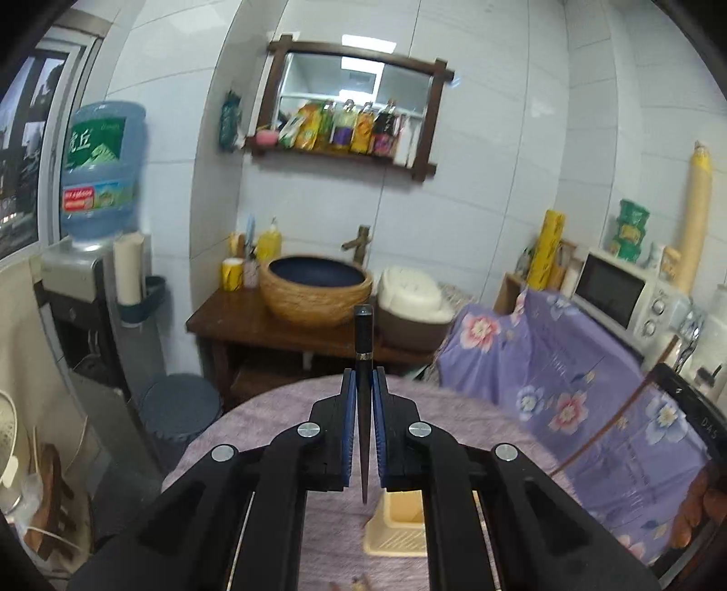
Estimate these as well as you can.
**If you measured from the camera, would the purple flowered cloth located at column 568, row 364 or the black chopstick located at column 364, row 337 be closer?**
black chopstick

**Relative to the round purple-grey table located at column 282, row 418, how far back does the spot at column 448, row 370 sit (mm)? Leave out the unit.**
332

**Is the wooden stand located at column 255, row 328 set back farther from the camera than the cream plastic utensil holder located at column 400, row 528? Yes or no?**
Yes

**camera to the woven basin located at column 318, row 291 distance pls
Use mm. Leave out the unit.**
771

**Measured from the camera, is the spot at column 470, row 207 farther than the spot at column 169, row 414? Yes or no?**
Yes

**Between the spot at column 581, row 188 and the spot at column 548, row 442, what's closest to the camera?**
spot at column 548, row 442

